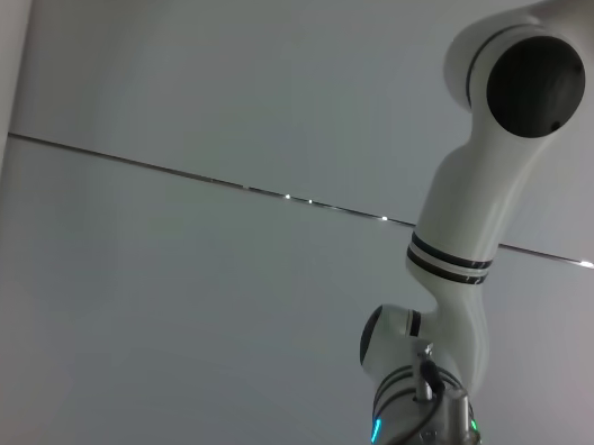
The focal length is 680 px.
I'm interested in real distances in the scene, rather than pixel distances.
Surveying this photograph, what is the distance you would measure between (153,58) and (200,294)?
10.22 inches

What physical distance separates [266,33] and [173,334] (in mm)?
345

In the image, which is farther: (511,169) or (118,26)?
(118,26)

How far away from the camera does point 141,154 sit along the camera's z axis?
0.717 metres

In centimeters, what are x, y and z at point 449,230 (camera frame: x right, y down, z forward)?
(10.6, 0.6, 47.3)

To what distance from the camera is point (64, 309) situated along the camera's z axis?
2.433ft

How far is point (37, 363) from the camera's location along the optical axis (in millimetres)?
749

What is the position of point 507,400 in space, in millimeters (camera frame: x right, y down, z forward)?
(262, 222, 851)

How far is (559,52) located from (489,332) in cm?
49.3

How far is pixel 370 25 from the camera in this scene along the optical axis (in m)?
0.716

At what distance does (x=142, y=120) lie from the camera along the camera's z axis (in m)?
0.708

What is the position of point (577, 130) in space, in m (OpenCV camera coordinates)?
(0.318, -0.104, 0.778)

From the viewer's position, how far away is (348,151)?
2.443 feet

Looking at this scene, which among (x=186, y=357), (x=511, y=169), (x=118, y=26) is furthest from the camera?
(x=186, y=357)

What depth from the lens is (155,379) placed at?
2.545ft

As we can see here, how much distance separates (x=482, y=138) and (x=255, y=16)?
1.123 ft

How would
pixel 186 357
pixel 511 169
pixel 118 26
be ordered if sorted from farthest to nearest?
pixel 186 357 > pixel 118 26 > pixel 511 169

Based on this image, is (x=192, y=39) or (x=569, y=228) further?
(x=569, y=228)

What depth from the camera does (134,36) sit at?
27.03 inches

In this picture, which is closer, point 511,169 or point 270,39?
point 511,169

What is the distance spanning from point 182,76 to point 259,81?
0.258 ft

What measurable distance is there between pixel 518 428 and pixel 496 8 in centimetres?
51.0

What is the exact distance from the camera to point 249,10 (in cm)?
69.6
